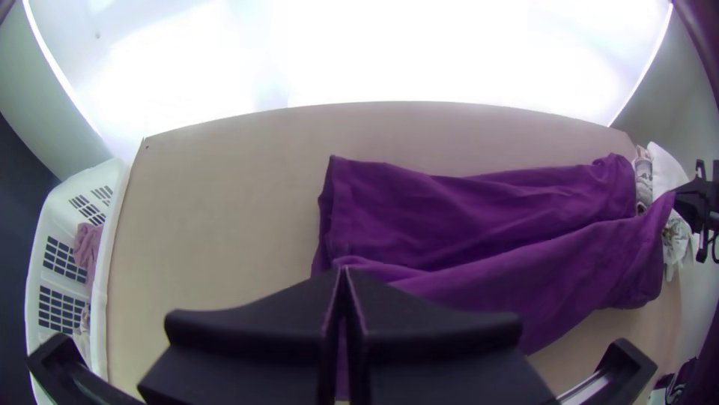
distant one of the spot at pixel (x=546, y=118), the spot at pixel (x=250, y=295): The spot at pixel (x=546, y=118).
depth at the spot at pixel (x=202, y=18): 362 mm.
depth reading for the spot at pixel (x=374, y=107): 347 mm.
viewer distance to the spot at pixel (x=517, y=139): 322 mm.
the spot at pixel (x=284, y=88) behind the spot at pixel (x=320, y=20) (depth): 139 mm.
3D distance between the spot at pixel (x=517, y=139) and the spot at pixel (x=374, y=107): 231 mm.
